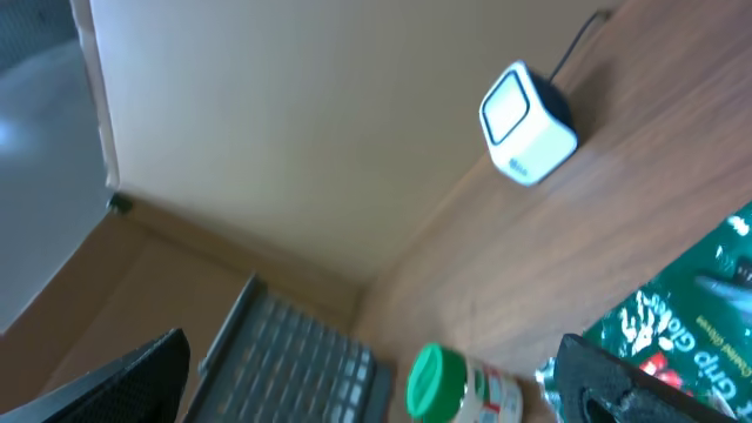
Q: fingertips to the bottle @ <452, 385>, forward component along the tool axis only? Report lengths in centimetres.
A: approx. 15 centimetres
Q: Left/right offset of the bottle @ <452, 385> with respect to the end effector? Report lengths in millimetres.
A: 64 millimetres to the right
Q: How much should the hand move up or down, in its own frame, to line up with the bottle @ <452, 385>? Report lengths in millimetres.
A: 184 millimetres down
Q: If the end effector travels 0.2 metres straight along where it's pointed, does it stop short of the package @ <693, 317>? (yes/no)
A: no
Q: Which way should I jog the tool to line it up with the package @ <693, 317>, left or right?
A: right
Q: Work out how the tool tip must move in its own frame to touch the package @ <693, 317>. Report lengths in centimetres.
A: 18 centimetres to the right, then 7 centimetres down, then 10 centimetres forward
